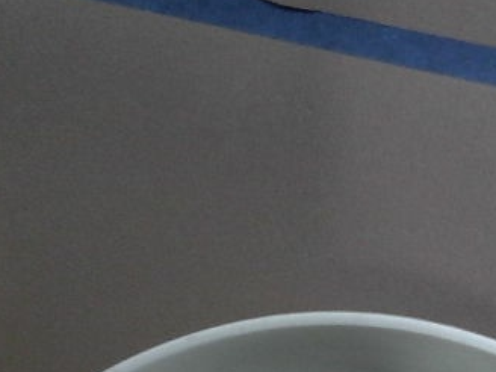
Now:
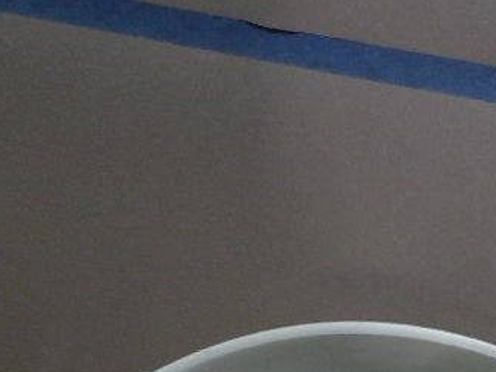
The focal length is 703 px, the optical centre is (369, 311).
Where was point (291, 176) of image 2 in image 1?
[297, 160]
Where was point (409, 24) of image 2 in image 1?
[430, 7]
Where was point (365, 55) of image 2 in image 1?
[382, 36]
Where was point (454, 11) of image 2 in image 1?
out of view
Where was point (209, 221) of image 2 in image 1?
[207, 205]
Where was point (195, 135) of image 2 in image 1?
[198, 113]
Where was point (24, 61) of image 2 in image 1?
[26, 31]
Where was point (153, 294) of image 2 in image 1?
[142, 279]
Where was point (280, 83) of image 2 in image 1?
[291, 63]
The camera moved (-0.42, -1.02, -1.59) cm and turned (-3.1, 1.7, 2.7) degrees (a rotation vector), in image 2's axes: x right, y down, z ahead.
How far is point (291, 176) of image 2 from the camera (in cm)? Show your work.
Same point in image 1: (297, 160)
Lens distortion: small
With the camera's turn undone = (297, 160) rotated by (3.1, -1.7, -2.7) degrees = (267, 123)
Shift in y = 123 - 176 = -53 px
Pixels from centre = 123 - 311 = -188 px
Depth = (focal length × move down - pixels from centre × move ahead) / shift = (703 × (-1.02) - (-188) × (-1.59)) / (-53) = (-717.06 - 298.92) / (-53) = -1015.98 / (-53) = 19.2 cm
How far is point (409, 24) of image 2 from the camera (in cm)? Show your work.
Same point in image 1: (430, 7)
Lens distortion: small
With the camera's turn undone = (430, 7) rotated by (3.1, -1.7, -2.7) degrees = (395, -41)
Shift in y = -41 - 24 = -65 px
Pixels from centre = -41 - 311 = -352 px
Depth = (focal length × move down - pixels from centre × move ahead) / shift = (703 × (-1.02) - (-352) × (-1.59)) / (-65) = (-717.06 - 559.68) / (-65) = -1276.74 / (-65) = 19.6 cm
